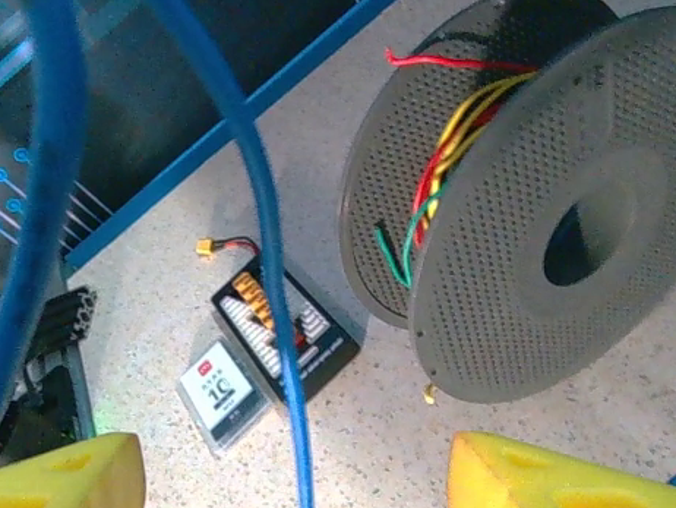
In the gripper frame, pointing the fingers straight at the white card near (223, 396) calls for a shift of 2.0 in to the left and 8.9 in down.
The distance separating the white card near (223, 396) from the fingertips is 14.3 in.
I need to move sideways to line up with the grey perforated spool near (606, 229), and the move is 6.1 in to the right.
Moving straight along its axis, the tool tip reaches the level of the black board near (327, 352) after 10.4 in.
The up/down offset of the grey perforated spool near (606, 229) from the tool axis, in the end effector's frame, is 1.7 in down.
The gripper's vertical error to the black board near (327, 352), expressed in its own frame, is 6.8 in down.
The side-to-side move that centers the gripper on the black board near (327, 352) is 1.0 in to the right.
